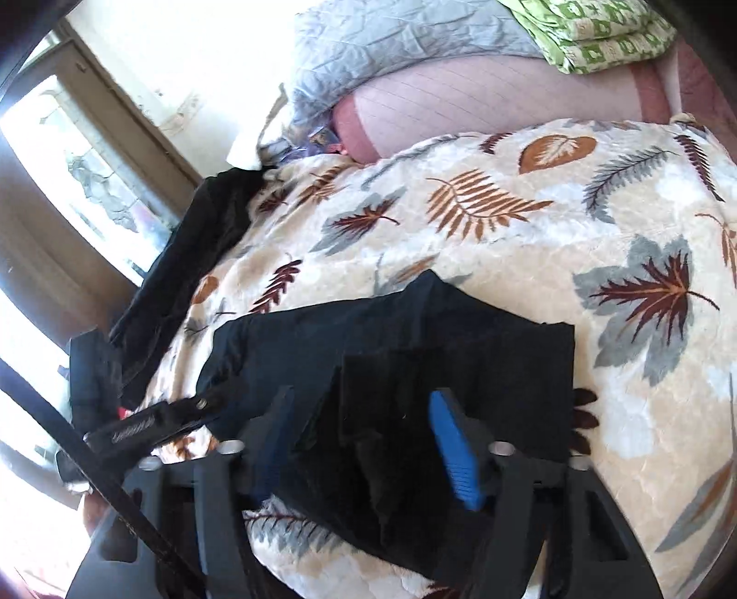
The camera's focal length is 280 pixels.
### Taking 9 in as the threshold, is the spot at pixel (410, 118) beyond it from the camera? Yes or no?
yes

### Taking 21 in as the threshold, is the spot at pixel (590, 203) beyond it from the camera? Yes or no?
no

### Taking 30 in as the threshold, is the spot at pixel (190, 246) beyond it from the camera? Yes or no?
no

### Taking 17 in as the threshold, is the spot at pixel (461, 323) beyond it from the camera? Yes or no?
no

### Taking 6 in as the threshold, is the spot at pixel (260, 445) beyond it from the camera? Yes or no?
no

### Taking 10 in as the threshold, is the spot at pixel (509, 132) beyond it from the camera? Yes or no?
yes

